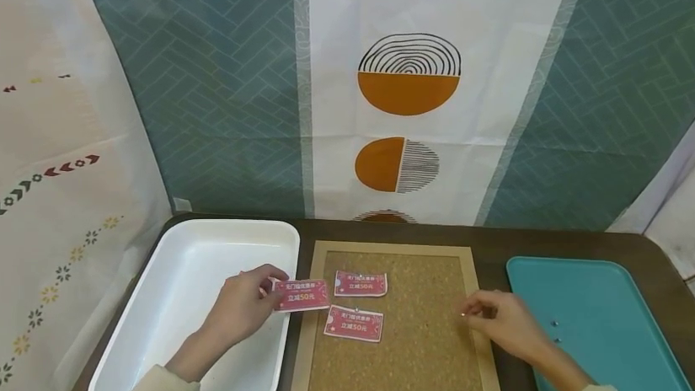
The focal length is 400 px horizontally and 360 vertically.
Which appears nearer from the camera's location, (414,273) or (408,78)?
(408,78)

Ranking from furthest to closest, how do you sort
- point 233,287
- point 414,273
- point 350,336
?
point 414,273 → point 350,336 → point 233,287

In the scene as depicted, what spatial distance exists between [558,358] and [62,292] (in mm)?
703

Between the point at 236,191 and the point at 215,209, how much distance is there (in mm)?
89

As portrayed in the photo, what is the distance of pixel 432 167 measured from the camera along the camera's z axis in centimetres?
71.0

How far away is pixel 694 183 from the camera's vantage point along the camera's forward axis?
678 mm

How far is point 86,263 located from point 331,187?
1.422ft

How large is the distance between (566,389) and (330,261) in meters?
0.412

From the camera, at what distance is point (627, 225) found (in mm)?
787

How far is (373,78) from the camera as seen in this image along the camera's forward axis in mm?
588

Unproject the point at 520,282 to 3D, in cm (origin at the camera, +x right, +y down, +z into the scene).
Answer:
(30.4, 16.9, 70.5)

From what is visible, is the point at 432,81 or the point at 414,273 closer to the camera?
the point at 432,81

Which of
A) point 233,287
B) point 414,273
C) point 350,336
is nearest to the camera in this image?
point 233,287

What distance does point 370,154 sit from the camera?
2.282 feet

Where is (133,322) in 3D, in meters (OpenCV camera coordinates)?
(-0.329, 0.216, 0.630)

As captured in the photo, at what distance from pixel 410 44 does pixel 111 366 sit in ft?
2.158

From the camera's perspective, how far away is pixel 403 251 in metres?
0.768

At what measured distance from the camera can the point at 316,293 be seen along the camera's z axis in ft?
2.057

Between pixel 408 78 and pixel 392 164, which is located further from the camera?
pixel 392 164

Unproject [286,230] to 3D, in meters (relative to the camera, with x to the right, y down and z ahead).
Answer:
(-0.110, 0.071, 0.725)

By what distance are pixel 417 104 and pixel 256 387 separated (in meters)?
0.509

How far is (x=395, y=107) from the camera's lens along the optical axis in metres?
0.622

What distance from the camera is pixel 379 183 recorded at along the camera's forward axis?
0.746 meters
